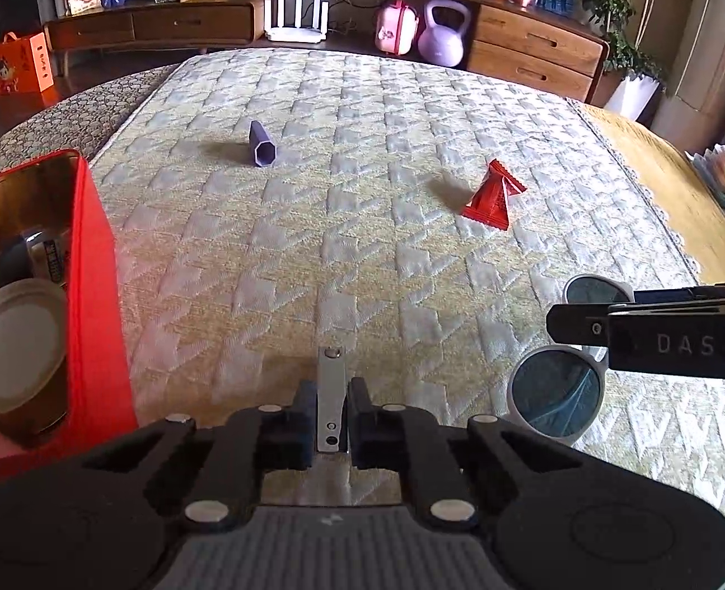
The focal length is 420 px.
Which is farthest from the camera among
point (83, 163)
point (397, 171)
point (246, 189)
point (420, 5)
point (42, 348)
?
point (420, 5)

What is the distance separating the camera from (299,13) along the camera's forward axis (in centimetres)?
144.4

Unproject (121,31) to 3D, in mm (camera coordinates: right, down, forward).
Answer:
(-1048, -1181, 1364)

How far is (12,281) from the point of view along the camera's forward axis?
158mm

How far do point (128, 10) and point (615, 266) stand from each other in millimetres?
1974

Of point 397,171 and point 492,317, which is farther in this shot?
point 397,171

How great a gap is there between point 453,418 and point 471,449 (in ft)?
0.332

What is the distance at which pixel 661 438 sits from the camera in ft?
0.603

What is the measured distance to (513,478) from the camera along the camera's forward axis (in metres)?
0.065

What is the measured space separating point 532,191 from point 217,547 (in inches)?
13.17

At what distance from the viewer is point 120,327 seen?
183mm

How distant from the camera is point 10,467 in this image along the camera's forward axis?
82mm

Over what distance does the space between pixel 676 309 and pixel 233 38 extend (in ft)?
5.829

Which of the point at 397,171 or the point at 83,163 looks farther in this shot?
the point at 397,171

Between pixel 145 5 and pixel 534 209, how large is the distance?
1833 millimetres

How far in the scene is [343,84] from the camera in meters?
0.407

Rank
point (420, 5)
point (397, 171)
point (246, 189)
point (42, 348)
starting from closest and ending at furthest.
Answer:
point (42, 348) < point (246, 189) < point (397, 171) < point (420, 5)

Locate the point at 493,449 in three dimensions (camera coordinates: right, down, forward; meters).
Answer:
(0.027, 0.031, 0.077)

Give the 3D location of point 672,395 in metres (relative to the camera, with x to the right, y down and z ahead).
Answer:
(0.195, 0.063, 0.203)

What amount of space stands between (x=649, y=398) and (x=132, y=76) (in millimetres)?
602

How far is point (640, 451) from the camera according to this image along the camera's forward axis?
0.178 m

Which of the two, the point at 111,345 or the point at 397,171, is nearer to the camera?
the point at 111,345

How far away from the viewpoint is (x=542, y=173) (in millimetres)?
342
